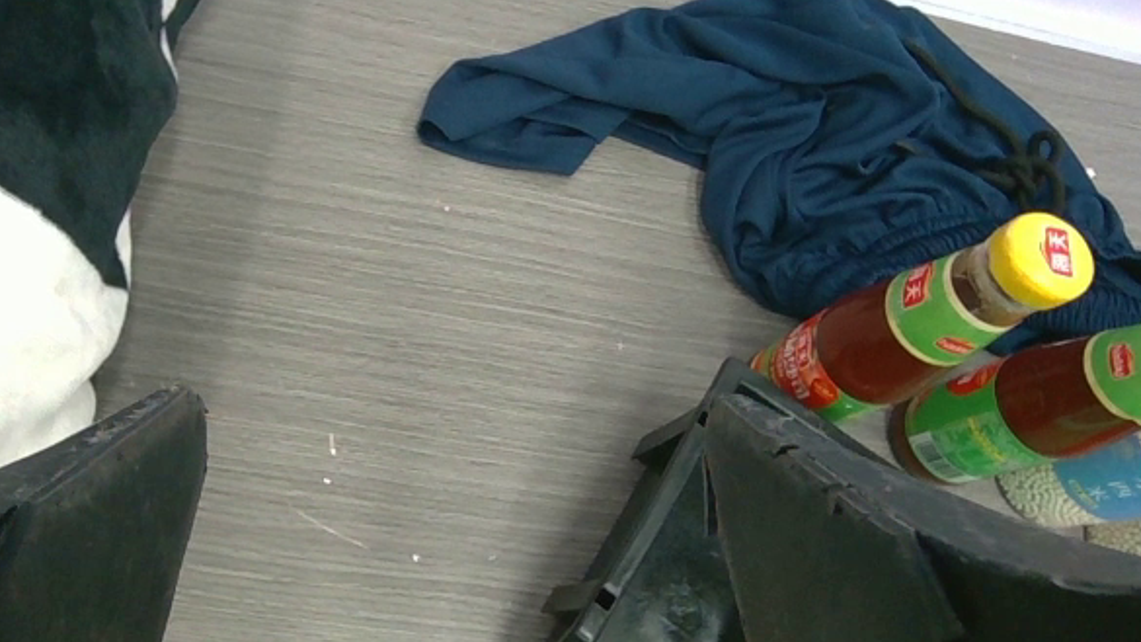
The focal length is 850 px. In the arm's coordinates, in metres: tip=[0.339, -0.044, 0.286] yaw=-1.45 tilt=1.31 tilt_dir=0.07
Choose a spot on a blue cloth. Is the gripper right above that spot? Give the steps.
Blue cloth: at (872, 155)
Spot straight below the gripper: (353, 584)
Offset right in the image: about 0.271 m
Offset up in the image: about 0.228 m
Image right, in the arm's axes = (cos(yaw), sin(yaw)) = (cos(-1.45), sin(-1.45)) = (0.121, -0.993)
Image up, in the arm's axes = (-sin(yaw), cos(yaw)) = (0.993, 0.121)
Move = offset right * image right + offset up * image up = 0.271 * (0.121, -0.993) + 0.228 * (0.993, 0.121) = (0.259, -0.242) m
Goal = tip + move = (0.339, -0.044) + (0.259, -0.242) = (0.598, -0.286) m
Length of the move = sqrt(0.259^2 + (-0.242)^2) = 0.354 m
Lined up (within 0.02 m)? 0.354 >= 0.02, so no
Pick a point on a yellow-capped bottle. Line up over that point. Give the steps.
Yellow-capped bottle: at (902, 330)
Spot straight below the gripper: (353, 584)
Offset right in the image: about 0.205 m
Offset up in the image: about 0.087 m
Image right, in the arm's axes = (cos(yaw), sin(yaw)) = (cos(-1.45), sin(-1.45)) = (0.121, -0.993)
Image up, in the arm's axes = (-sin(yaw), cos(yaw)) = (0.993, 0.121)
Move = offset right * image right + offset up * image up = 0.205 * (0.121, -0.993) + 0.087 * (0.993, 0.121) = (0.111, -0.193) m
Goal = tip + move = (0.339, -0.044) + (0.111, -0.193) = (0.450, -0.237) m
Length of the move = sqrt(0.111^2 + (-0.193)^2) = 0.223 m
Lined up before moving (within 0.02 m)? 0.223 >= 0.02, so no
